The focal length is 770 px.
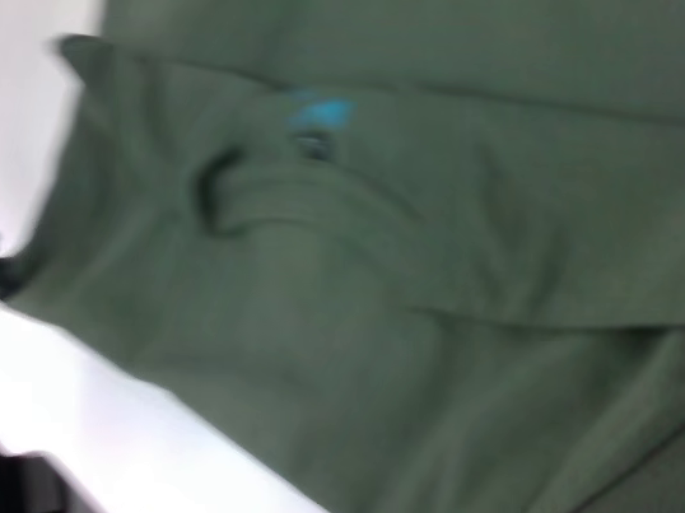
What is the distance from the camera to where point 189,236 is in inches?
17.48

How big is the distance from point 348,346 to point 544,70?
5.59 inches

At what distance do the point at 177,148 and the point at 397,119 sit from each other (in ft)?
0.53

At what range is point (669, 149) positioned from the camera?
267 mm

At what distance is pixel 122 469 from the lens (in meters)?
0.47

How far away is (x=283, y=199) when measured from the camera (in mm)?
397

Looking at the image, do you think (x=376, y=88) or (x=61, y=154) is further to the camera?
(x=61, y=154)

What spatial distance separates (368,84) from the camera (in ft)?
1.22

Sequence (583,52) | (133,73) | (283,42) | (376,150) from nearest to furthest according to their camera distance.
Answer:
(583,52) < (376,150) < (283,42) < (133,73)

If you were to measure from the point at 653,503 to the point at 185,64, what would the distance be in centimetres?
35.1

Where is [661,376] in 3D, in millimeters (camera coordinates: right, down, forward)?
(100, 38, 249)

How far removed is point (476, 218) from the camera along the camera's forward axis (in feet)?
1.02

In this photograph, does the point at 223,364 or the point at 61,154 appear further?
the point at 61,154

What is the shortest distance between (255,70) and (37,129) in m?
0.31

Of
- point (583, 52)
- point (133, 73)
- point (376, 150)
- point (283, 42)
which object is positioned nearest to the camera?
point (583, 52)

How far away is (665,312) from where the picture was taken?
25.0 centimetres

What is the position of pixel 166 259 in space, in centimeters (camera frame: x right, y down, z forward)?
(-10.6, 0.2, 46.1)

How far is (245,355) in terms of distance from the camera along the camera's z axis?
38.6 cm

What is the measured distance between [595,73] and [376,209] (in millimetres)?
110

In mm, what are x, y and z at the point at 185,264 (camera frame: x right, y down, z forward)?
(-90, 4, 442)

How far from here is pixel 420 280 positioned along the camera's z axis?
32.5cm

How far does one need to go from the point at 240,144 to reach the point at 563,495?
0.25 meters
